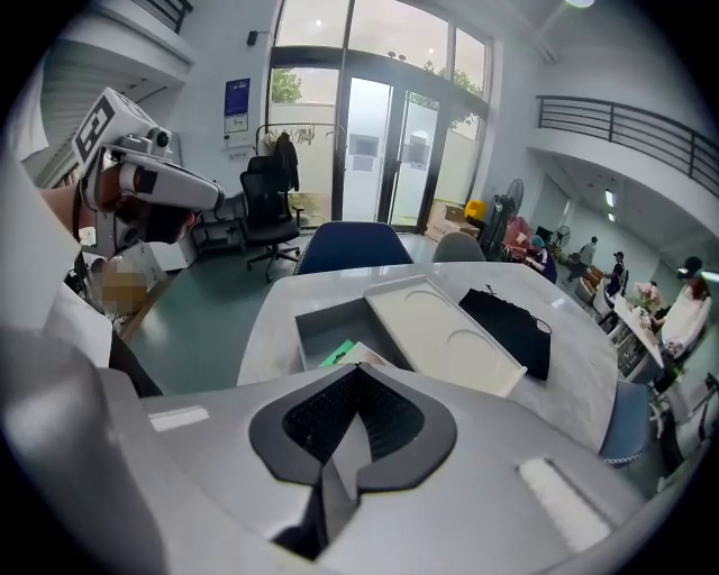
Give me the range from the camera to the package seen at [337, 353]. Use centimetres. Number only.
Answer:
25.2
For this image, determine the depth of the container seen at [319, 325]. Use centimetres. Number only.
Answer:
27.7
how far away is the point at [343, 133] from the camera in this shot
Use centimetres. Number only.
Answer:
177.0
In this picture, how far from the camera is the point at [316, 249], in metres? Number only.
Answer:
0.535
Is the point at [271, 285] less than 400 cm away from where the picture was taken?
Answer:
yes
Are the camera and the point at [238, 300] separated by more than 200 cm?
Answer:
no
